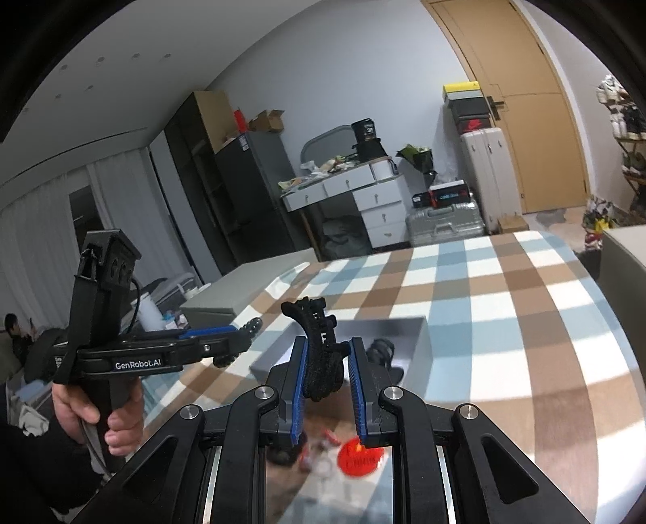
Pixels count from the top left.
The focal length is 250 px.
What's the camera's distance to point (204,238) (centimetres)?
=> I'd estimate 276.2 cm.
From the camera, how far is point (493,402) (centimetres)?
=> I'd estimate 17.2 cm.
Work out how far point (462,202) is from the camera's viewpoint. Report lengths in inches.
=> Estimated at 49.1 in.
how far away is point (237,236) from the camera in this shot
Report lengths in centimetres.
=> Estimated at 256.7 cm.
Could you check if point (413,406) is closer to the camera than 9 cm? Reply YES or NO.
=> YES
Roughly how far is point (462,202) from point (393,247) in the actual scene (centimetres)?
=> Somewhere around 69.3 cm.
